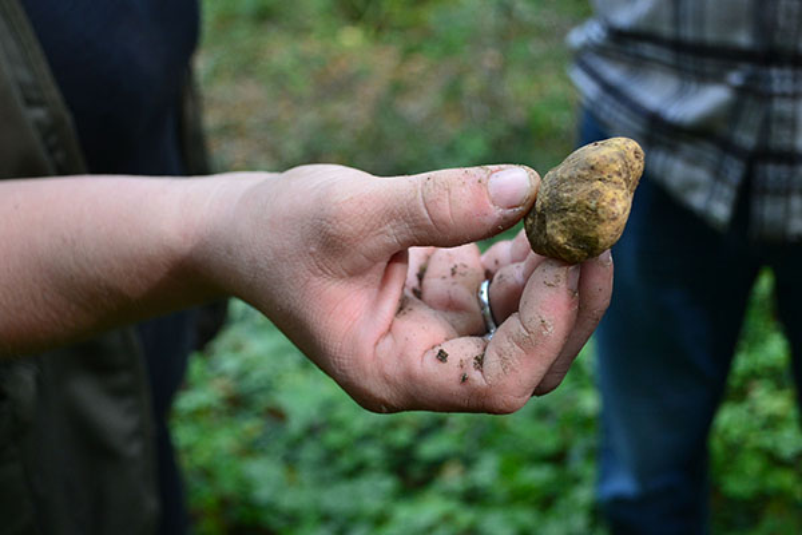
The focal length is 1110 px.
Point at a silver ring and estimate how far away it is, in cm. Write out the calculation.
Location: (487, 308)
Edges: (483, 281), (489, 339)
Apparent span = √((489 - 483)² + (339 - 281)²) = 58 px
Physical span ≈ 2.0 cm
Depth = focal length · physical span / apparent span = 1110 · 2.0 / 58 = 38.3 cm
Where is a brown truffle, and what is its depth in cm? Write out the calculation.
Location: (586, 201)
Edges: (543, 254), (632, 141)
Apparent span = √((632 - 543)² + (254 - 141)²) = 144 px
Physical span ≈ 4.8 cm
Depth = focal length · physical span / apparent span = 1110 · 4.8 / 144 = 37.0 cm
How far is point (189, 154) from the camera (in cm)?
57.7
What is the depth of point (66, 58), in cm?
42.9
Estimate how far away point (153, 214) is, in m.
0.389
